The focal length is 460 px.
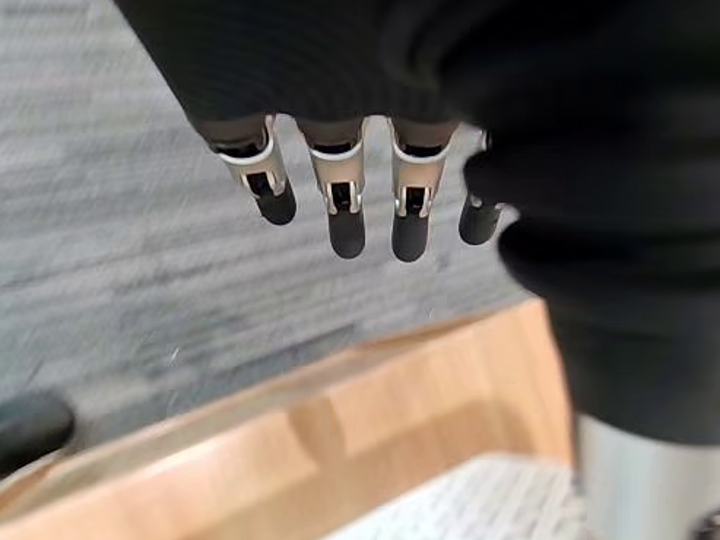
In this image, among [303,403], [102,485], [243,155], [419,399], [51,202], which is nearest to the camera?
[243,155]

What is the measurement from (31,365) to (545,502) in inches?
21.40

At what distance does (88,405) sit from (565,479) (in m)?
0.52

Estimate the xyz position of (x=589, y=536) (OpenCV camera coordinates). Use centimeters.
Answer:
(4.9, 5.7, 8.9)

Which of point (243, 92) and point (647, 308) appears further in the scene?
point (243, 92)

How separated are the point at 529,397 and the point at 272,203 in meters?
0.20

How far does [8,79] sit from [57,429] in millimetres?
392

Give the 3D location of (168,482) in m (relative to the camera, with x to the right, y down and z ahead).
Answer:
(-0.074, 0.082, 0.173)

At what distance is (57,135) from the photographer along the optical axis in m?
0.56

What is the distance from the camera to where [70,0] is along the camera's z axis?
1.979 ft

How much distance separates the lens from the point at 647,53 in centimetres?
5.0

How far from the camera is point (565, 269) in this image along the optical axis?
0.07 metres

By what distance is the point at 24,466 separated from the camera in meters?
0.47

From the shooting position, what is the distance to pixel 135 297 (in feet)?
1.80

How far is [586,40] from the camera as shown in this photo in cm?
5.2

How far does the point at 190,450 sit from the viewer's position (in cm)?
18.2

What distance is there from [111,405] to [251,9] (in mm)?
548

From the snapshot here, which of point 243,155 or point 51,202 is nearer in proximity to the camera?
point 243,155

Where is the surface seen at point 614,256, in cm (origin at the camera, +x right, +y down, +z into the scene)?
(3.5, -0.2, 6.2)

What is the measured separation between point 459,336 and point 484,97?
8.01 inches

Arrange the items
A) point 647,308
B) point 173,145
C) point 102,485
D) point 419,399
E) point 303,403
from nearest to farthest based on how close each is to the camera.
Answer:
1. point 647,308
2. point 102,485
3. point 303,403
4. point 419,399
5. point 173,145

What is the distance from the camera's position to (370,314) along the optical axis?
2.174ft
